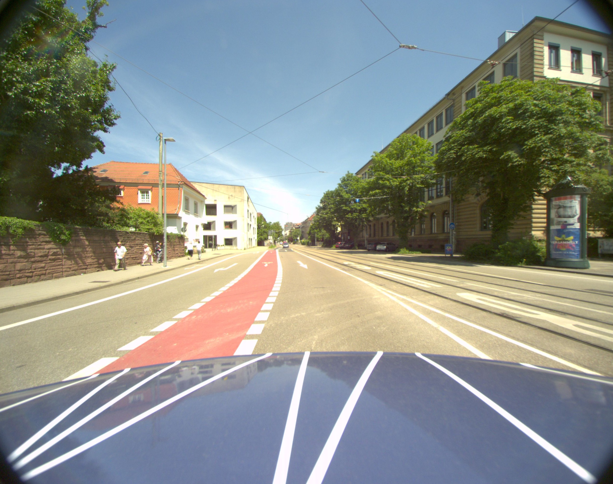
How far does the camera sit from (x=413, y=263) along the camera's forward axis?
16420 millimetres

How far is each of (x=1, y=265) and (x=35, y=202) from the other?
18.9ft

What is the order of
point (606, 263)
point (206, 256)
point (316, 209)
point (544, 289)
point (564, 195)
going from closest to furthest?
point (544, 289)
point (564, 195)
point (606, 263)
point (206, 256)
point (316, 209)

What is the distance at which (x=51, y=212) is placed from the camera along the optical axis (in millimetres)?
12912

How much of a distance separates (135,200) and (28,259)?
1665 centimetres

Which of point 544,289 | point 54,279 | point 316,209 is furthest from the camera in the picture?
point 316,209

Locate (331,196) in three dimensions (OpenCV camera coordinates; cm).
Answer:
(627, -1264, 5667)

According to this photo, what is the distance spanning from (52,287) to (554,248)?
24.4 meters

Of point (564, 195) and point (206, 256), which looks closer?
point (564, 195)

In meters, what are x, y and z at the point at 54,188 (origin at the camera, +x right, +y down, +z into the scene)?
(-13.70, -3.04, 11.65)

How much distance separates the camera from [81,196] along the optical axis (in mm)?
14348

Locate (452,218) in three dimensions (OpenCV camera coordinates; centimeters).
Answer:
(1748, -310, 2595)

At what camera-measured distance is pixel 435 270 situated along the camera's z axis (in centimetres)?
1174

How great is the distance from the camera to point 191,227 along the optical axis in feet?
88.7

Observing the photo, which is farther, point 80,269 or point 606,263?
point 606,263

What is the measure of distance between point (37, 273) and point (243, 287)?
28.0 feet

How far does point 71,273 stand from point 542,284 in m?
20.3

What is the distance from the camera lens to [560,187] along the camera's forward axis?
12004 mm

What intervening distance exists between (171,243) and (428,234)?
1245 inches

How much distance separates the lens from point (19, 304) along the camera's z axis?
639 centimetres

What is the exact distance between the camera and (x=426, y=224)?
30926mm

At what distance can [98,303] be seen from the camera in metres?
6.78

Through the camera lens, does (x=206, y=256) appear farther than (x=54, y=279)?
Yes
